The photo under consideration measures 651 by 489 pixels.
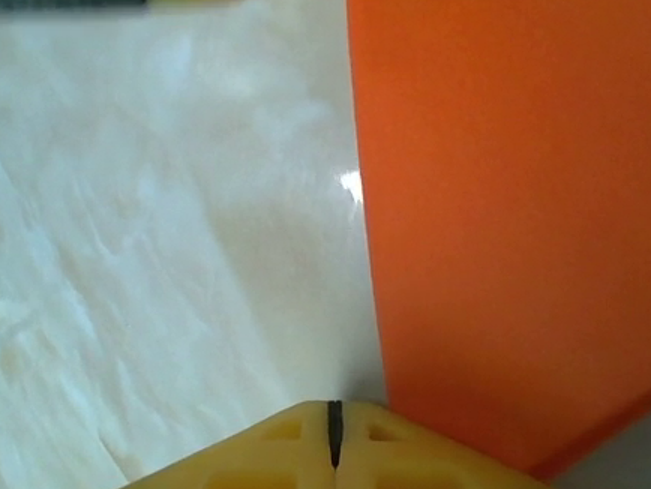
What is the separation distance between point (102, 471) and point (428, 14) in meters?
0.139

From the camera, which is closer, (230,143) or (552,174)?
(552,174)

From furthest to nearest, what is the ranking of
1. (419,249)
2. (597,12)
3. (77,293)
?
(77,293), (419,249), (597,12)

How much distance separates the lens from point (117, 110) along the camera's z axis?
0.118 m

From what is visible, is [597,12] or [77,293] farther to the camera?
[77,293]

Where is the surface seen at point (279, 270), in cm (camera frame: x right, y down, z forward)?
(-0.8, 0.4, 9.9)

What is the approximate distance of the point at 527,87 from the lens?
0.067 m

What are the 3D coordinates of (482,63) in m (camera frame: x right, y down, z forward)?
(0.019, -0.022, 0.069)

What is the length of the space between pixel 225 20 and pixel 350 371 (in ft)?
0.197

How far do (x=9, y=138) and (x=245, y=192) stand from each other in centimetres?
8.5

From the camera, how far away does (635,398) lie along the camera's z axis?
0.067 meters

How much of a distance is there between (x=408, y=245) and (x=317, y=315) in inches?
0.87

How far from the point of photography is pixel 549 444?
75mm

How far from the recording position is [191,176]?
0.108m

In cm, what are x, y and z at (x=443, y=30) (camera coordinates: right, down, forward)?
(1.5, -2.7, 7.2)

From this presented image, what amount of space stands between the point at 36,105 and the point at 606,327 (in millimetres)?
129

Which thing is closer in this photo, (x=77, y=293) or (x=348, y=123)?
(x=348, y=123)

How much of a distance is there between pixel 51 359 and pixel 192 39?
4.00 inches

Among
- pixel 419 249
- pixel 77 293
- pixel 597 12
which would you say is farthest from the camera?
pixel 77 293

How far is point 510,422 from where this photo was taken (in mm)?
78

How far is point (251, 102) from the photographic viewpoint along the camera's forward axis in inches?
3.73

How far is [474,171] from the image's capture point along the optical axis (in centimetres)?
7.3

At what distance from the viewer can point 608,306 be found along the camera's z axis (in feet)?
0.219
